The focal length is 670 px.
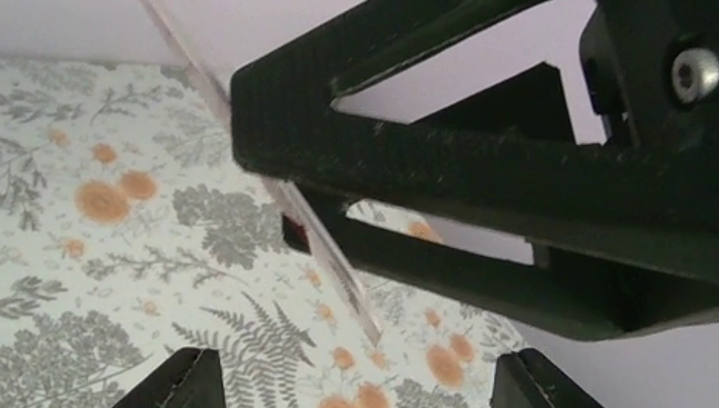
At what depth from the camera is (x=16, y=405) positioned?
36.3cm

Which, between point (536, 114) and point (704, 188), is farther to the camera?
point (536, 114)

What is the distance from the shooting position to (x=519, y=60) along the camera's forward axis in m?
0.74

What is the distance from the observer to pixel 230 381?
1.509 ft

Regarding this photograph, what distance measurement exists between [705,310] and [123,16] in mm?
566

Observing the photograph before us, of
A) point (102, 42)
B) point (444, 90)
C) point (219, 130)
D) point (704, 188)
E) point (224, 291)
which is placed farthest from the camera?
point (444, 90)

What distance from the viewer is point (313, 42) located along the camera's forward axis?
99 millimetres

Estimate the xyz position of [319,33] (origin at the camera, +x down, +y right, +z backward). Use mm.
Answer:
(-26, -6, -99)

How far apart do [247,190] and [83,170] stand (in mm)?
151

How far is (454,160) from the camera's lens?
8.9 cm

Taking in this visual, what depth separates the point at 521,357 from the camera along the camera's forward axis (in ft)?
0.29

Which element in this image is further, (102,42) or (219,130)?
(219,130)

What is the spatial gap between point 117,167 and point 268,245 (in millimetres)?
140

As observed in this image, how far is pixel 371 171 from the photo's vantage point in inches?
3.59

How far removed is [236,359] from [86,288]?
0.369ft

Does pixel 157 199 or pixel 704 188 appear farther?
pixel 157 199

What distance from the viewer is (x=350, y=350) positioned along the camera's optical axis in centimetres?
55.1

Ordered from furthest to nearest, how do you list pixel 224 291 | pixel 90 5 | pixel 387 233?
pixel 90 5 > pixel 224 291 > pixel 387 233

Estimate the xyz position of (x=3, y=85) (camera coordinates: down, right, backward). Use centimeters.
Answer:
(-9.3, -28.0, -51.1)

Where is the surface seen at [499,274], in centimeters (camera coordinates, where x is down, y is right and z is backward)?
(1.6, 3.1, -15.1)

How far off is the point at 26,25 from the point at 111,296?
242mm

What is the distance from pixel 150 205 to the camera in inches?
20.57

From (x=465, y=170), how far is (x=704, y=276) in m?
0.03
